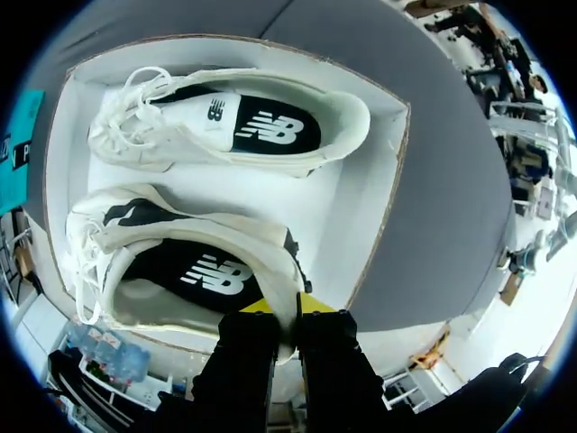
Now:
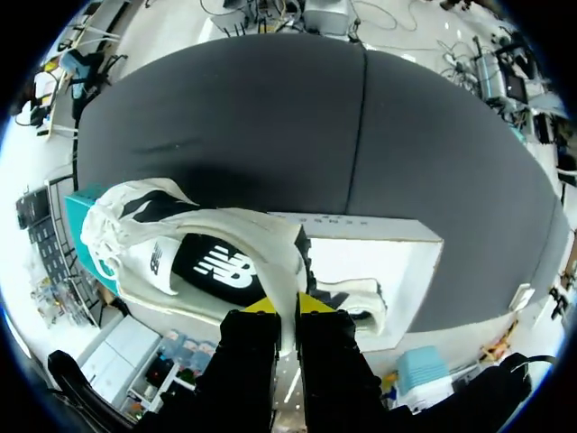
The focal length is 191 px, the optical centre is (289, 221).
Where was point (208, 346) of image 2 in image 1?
[111, 337]
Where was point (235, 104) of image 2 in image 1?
out of view
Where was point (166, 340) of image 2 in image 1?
[72, 325]
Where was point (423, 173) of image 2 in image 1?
[363, 65]
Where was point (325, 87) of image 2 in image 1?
out of view
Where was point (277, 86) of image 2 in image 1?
out of view
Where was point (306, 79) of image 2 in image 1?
out of view
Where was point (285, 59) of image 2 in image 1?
out of view
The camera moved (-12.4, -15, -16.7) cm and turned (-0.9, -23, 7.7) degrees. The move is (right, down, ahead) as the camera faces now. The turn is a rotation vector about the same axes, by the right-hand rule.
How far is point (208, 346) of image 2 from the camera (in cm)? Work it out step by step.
Same point in image 1: (111, 337)
Lens distortion: too large to triangulate
Estimated depth ≈ 174.2 cm
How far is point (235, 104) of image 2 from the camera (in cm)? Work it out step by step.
Same point in image 1: out of view, so can't triangulate
Estimated depth ≈ 31.4 cm
